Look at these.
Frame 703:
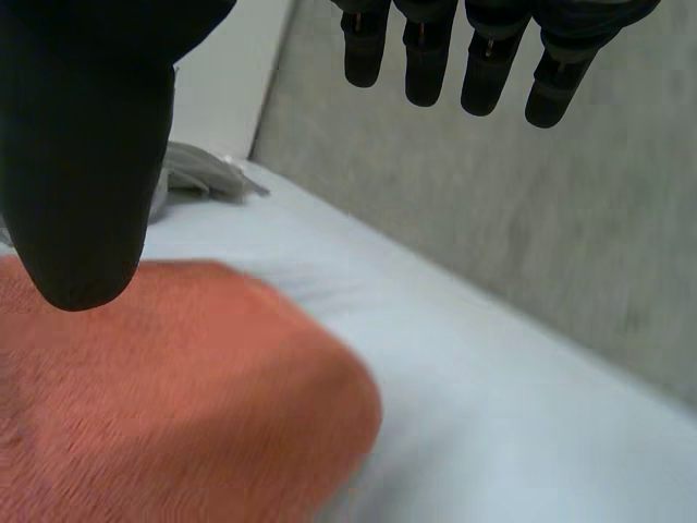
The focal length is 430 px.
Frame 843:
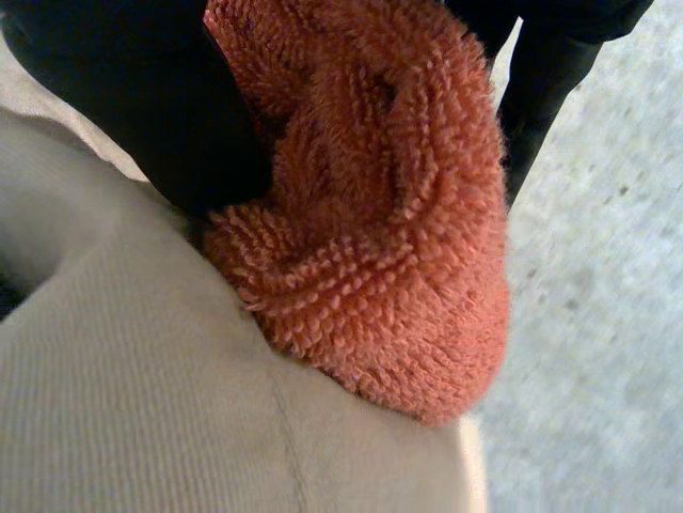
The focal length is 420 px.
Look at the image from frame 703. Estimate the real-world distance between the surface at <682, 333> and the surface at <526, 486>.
around 384 millimeters
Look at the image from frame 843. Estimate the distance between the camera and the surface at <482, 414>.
around 459 millimeters
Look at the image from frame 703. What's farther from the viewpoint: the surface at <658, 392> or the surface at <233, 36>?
the surface at <233, 36>
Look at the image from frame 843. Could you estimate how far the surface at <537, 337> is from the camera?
around 461 millimeters
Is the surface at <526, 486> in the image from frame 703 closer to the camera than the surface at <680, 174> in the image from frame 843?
yes
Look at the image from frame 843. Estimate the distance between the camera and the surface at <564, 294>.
around 463 millimeters
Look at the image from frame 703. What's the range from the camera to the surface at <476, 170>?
around 670 millimeters
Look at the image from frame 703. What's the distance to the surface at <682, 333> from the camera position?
around 528 millimeters
